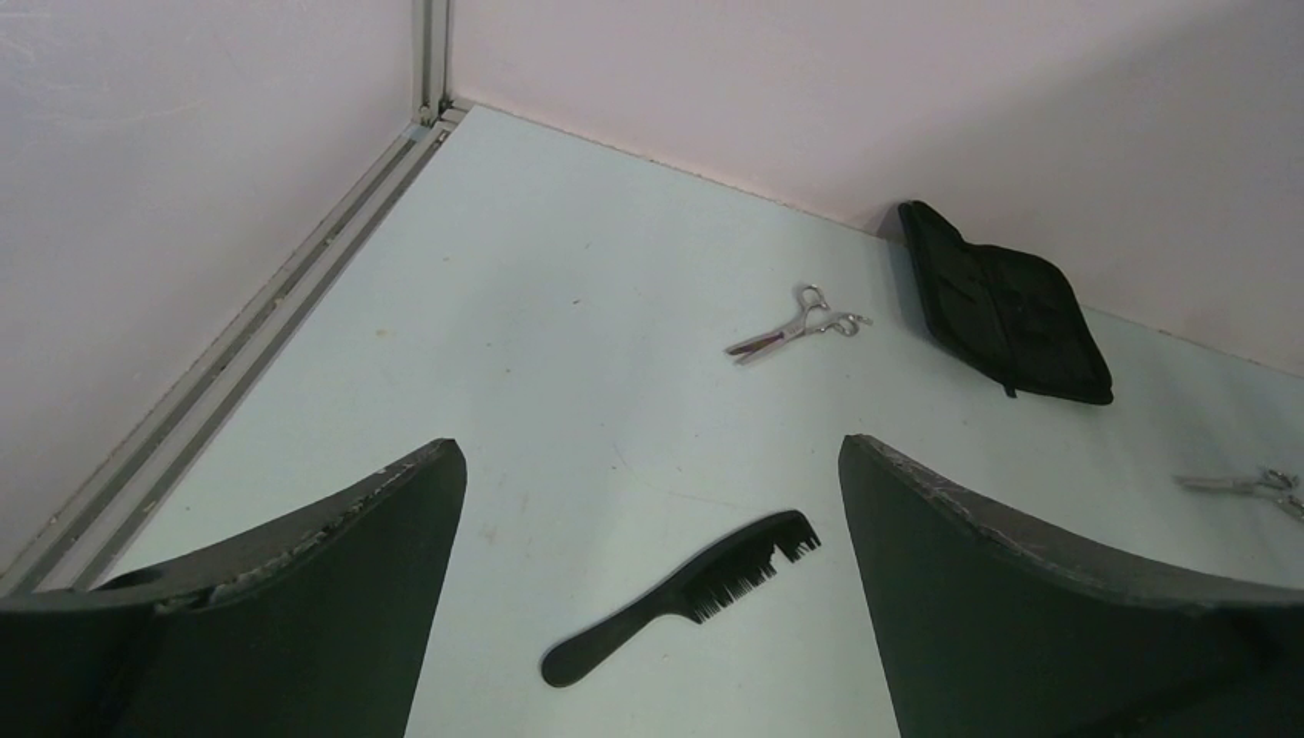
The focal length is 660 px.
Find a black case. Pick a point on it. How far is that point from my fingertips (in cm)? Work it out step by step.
Where the fingertips would meet: at (649, 454), depth ≈ 14.9 cm
Black case: at (1003, 314), depth ≈ 67.0 cm
Ahead = object depth − fingertip depth = 67.0 − 14.9 = 52.1 cm
Right of the fingertips ≈ 35.4 cm
Down from the fingertips ≈ -7.5 cm
Distance = √(ahead² + right² + down²) = √(52.1² + 35.4² + (-7.5)²) = 63.4 cm
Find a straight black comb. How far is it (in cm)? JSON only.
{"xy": [731, 568], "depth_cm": 41.9}
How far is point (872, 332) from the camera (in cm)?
61.8
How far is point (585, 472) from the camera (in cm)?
43.6
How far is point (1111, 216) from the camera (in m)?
0.70
